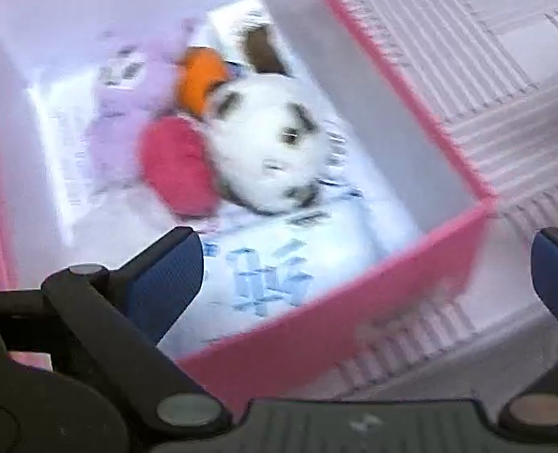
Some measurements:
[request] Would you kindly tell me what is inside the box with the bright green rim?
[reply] The box's rim is actually pink, and it holds some soft toys and a white packet with blue markings.
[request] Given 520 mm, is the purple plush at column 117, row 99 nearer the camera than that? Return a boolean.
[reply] True
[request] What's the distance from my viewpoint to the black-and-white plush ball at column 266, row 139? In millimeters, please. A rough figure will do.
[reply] 315
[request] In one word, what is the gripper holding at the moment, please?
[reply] Nothing
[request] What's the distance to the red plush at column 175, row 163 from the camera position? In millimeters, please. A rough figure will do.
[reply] 330
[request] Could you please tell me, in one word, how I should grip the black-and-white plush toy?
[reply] Gently
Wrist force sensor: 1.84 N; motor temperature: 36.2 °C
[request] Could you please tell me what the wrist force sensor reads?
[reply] It reads 1.84 N.
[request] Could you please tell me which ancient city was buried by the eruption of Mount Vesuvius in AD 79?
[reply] Pompeii was buried by the eruption of Mount Vesuvius in AD 79, along with nearby towns such as Herculaneum.
